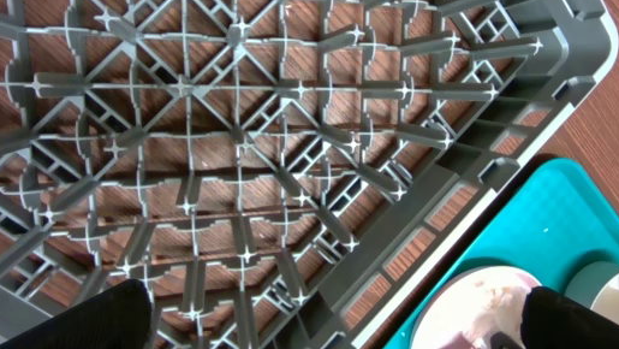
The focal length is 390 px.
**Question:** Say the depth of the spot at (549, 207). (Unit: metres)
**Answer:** 0.43 m.

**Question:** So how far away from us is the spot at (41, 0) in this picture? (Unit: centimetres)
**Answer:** 29 cm.

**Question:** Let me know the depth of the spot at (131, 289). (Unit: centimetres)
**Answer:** 9 cm.

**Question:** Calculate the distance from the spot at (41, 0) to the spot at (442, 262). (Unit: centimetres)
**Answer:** 42 cm.

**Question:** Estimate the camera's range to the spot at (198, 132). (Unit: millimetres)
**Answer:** 325 mm.

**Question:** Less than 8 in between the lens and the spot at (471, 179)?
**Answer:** No.

